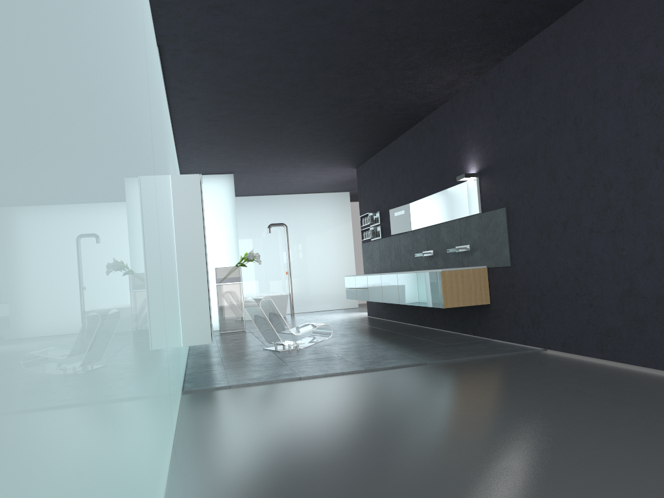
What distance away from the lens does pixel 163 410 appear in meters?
3.47

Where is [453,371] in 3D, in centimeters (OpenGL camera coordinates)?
(132, -119, -622)

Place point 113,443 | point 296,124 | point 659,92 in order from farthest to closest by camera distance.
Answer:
point 296,124, point 659,92, point 113,443

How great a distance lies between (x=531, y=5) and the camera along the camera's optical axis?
6.04 meters

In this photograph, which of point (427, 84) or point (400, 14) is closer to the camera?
point (400, 14)

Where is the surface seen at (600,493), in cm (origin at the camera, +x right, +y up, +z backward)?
(129, -112, -276)

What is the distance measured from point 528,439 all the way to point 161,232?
3085 mm

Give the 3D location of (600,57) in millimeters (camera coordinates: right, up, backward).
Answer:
(2725, 2069, -5828)

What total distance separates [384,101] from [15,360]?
8734 millimetres

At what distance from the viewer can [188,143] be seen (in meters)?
10.8

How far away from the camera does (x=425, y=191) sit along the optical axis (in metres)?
10.5

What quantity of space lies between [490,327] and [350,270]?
33.7 feet

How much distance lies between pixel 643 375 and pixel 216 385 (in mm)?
4325

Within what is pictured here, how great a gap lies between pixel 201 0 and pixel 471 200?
4.91 meters

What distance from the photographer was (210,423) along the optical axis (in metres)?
4.77

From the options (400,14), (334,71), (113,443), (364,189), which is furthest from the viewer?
(364,189)

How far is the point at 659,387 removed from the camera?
15.8ft

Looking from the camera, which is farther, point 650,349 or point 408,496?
point 650,349

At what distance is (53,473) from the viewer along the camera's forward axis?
0.99 m

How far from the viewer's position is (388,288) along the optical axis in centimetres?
1054

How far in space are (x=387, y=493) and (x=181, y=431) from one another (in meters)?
2.19

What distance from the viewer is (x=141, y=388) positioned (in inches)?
94.3

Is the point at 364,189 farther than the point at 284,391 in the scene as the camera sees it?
Yes
